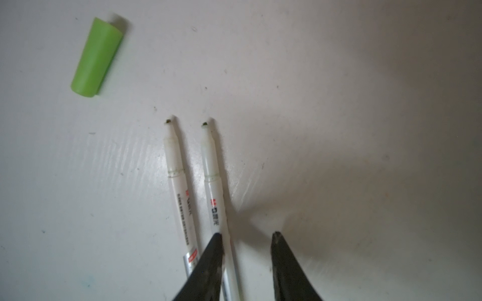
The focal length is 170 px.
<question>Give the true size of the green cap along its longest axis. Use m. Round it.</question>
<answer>It measures roughly 0.04 m.</answer>
